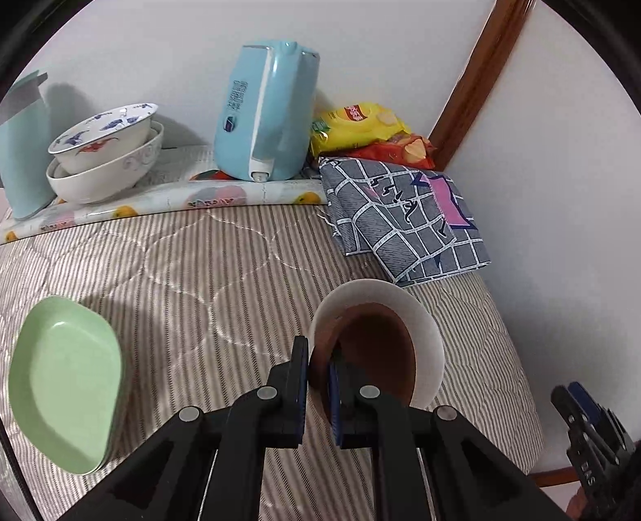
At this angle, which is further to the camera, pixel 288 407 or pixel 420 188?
pixel 420 188

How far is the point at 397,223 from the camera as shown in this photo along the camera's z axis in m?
0.310

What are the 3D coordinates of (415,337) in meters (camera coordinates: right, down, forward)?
(0.088, 0.070, 0.213)

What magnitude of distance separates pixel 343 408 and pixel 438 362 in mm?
161

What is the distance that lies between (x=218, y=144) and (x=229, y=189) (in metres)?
0.090

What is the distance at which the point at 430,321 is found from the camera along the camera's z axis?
8.28 inches

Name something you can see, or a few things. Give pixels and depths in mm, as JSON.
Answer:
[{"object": "blue kettle", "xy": [267, 114], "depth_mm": 222}]

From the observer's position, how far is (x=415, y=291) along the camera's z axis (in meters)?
0.309

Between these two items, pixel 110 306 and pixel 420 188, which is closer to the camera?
pixel 110 306

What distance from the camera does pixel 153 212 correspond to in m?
0.262

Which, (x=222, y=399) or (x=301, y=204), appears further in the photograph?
(x=301, y=204)

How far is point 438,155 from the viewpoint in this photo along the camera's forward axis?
0.557 meters

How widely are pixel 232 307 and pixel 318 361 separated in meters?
0.153

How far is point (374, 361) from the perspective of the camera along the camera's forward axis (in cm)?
12.6

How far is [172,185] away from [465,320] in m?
0.447

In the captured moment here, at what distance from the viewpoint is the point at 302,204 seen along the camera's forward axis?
1.143 feet

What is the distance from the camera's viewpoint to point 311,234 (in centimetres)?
31.7

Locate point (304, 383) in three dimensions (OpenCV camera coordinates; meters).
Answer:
(-0.006, 0.043, 0.080)
